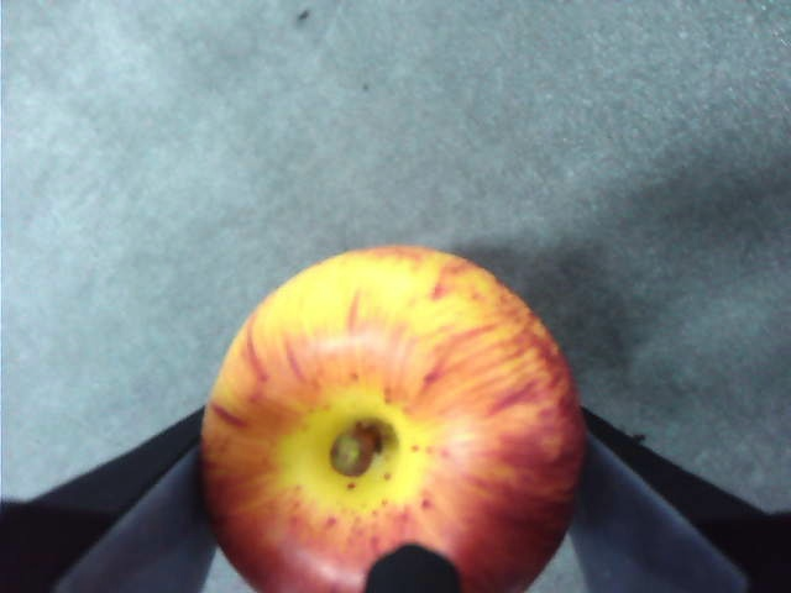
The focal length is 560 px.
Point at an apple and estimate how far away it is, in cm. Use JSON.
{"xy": [393, 407], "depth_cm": 8.3}
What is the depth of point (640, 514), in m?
0.09
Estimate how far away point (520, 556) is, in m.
0.08
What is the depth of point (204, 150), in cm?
15.4
